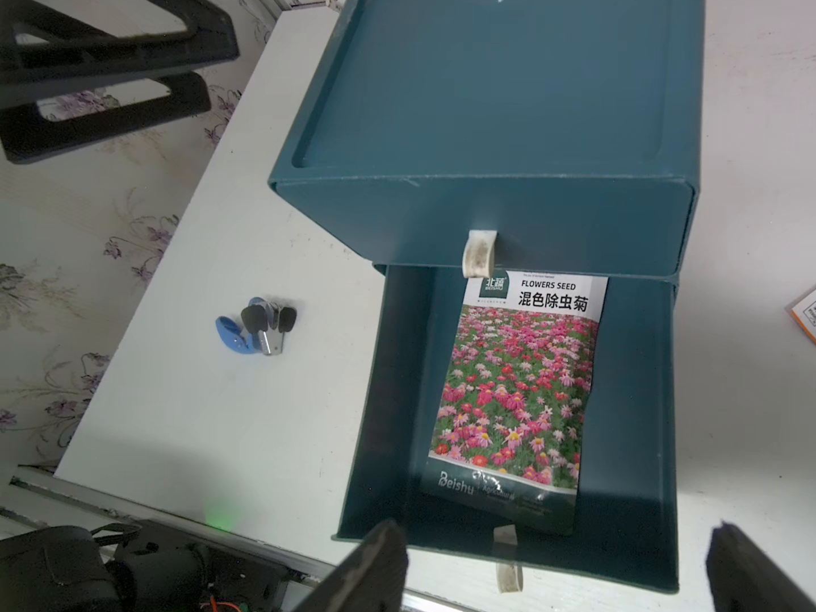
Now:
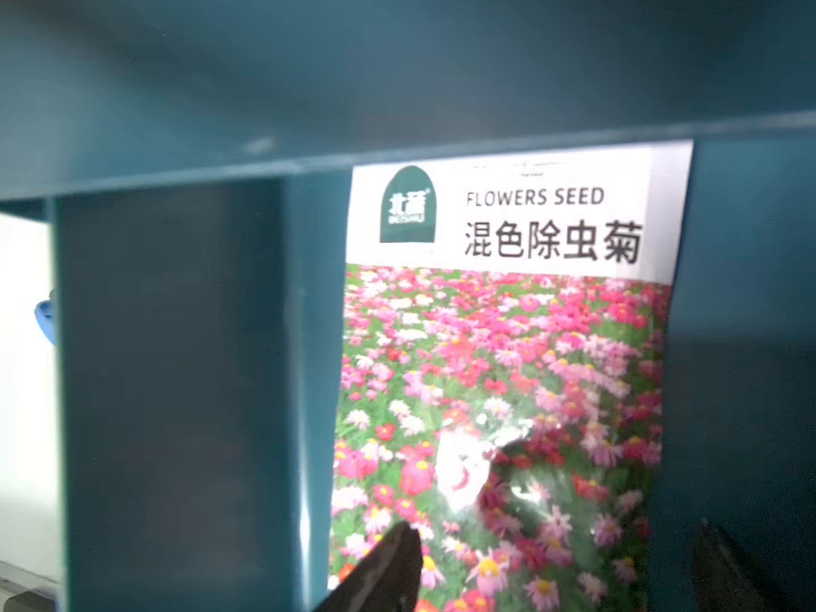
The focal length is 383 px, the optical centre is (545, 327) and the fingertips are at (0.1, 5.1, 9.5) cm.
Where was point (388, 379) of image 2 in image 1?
[475, 355]
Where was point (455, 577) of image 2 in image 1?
[497, 441]
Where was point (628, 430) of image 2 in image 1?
[577, 374]
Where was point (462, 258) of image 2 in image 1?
[517, 305]
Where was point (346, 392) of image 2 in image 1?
[453, 361]
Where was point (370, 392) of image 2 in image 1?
[465, 361]
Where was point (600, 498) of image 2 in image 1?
[565, 399]
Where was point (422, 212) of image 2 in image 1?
[501, 286]
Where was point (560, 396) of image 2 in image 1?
[552, 360]
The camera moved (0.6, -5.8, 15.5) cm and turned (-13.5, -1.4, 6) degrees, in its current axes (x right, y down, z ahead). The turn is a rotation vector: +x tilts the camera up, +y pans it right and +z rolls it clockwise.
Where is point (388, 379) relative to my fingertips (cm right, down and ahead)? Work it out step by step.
Match in image 1: (475, 355)
Lens distortion: small
Without the rotation = (475, 355) rotated by (13.5, 1.4, -6) degrees = (483, 271)
Shift in y = 271 - 379 = -108 px
Pixels from centre = 271 - 327 = -56 px
Depth = (focal length * move down - pixels from centre * move ahead) / shift = (383 * (-5.8) - (-56) * 15.5) / (-108) = (-2221.4 - (-868)) / (-108) = -1353.4 / (-108) = 12.5 cm
Right of the camera = (x - centre x) * depth / focal length = (388 - 545) * 12.5 / 383 = -5.1 cm
Down from the camera = (y - centre y) * depth / focal length = (379 - 327) * 12.5 / 383 = 1.7 cm
From the fingertips = (right, down, depth) - fingertips = (-5.1, 1.7, 12.5) - (0.1, 5.1, 9.5) = (-5.2, -3.4, 3.0) cm
Is that point where the fingertips would close? no
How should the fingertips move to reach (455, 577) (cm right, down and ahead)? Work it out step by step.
Match in image 1: (497, 441)
Lens distortion: small
Without the rotation = (497, 441) rotated by (13.5, 1.4, -6) degrees = (515, 351)
Shift in y = 351 - 577 = -226 px
Pixels from centre = 351 - 327 = 24 px
Depth = (focal length * move down - pixels from centre * move ahead) / shift = (383 * (-5.8) - 24 * 15.5) / (-226) = (-2221.4 - 372) / (-226) = -2593.4 / (-226) = 11.5 cm
Right of the camera ~ -2.7 cm
Down from the camera ~ 7.0 cm
From the fingertips = (right, down, depth) - fingertips = (-2.7, 7.0, 11.5) - (0.1, 5.1, 9.5) = (-2.8, 1.9, 2.0) cm
Is that point where the fingertips would close? no
